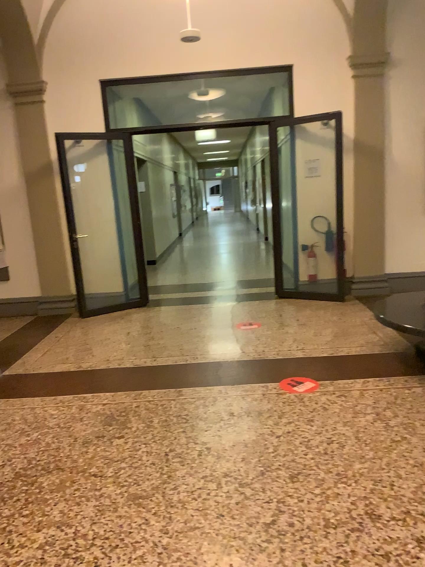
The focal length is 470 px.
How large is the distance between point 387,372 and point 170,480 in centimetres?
201

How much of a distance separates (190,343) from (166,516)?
8.22 ft

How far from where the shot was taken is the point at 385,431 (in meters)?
2.81

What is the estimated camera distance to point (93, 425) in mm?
3133

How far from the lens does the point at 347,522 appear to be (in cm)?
208

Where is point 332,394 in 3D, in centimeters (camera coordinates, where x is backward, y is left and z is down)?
(-336, -86, 84)

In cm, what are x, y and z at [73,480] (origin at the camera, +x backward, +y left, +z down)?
(-252, 74, 109)

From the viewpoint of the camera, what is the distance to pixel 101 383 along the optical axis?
12.6 feet

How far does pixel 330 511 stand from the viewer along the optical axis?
2.16 meters

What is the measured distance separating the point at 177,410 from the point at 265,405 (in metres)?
0.62

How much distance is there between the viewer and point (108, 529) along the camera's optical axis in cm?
214

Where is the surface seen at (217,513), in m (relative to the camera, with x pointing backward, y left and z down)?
(-2.19, -0.03, 1.10)

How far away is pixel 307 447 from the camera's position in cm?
270

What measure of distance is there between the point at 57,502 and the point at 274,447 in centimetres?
120

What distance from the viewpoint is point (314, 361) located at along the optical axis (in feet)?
13.1

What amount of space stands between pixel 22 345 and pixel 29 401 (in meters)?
1.54

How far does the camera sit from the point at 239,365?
4.02 meters
